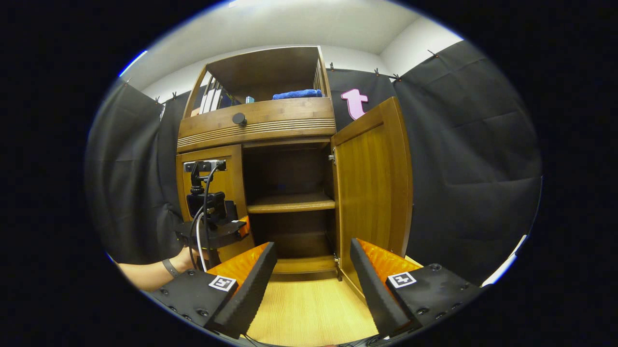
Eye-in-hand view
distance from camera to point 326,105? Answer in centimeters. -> 45.6
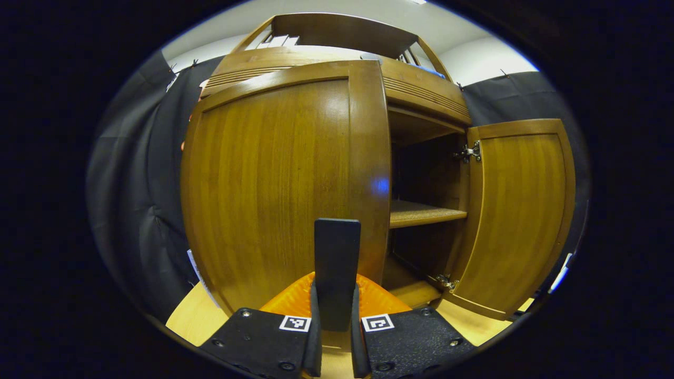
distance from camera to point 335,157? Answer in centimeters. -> 15.3
